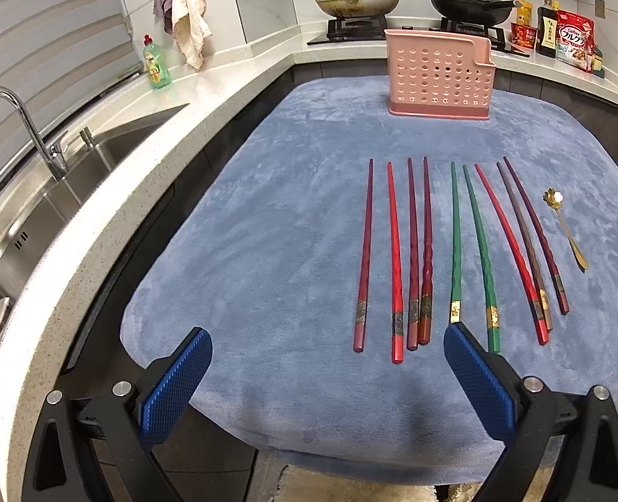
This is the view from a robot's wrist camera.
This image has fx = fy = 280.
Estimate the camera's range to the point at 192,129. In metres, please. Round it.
0.38m
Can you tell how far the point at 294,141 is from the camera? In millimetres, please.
402mm
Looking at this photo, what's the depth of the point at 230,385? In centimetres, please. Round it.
19cm
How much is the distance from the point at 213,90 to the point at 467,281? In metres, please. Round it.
0.61m
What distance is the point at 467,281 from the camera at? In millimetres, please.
212mm
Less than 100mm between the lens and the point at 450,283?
No
